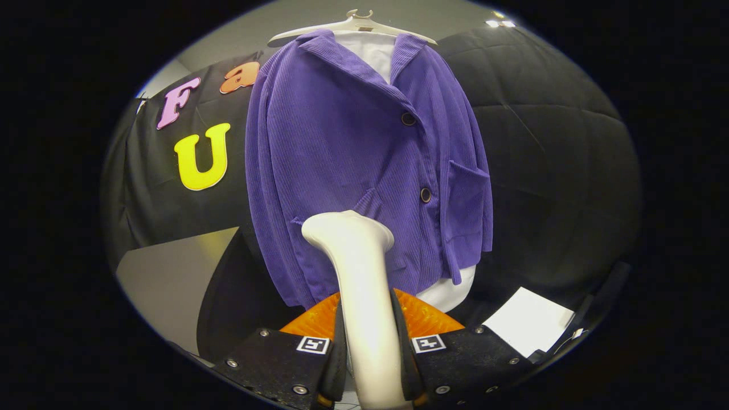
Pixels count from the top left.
Can you tell how much farther the camera is from point 499,184 than from the purple corduroy jacket @ 365,165?
36.4 centimeters.
What distance separates the garment steamer @ 359,273 from the camera?
12.7 centimeters.
If you measured from the camera, would point 273,100 or point 250,240 be closer?
Point 273,100.
Say how far the purple corduroy jacket @ 365,165 is from point 371,125.
6.4 centimeters.
What's the distance from my viewpoint to point 438,127?
24.5 centimeters.
is point 347,150 further away than 51 centimeters from cam
(Y/N)
N.
Say whether point 429,161 is located less than 10 centimeters from the camera that shot this. (Y/N)
N.
